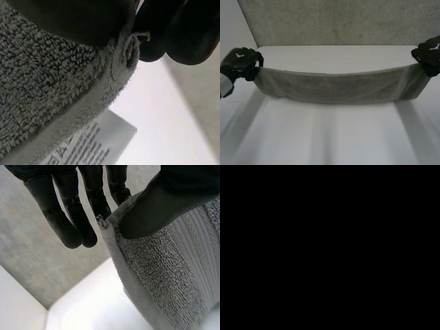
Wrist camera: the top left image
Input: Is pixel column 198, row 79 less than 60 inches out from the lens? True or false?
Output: True
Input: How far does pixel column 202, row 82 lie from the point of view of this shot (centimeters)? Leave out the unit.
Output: 70.3
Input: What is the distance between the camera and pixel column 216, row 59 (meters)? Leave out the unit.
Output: 0.676
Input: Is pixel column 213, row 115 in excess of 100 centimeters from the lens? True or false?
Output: False
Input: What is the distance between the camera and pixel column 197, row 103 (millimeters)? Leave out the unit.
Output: 719
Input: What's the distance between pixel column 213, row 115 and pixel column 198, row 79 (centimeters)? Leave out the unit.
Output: 8.6
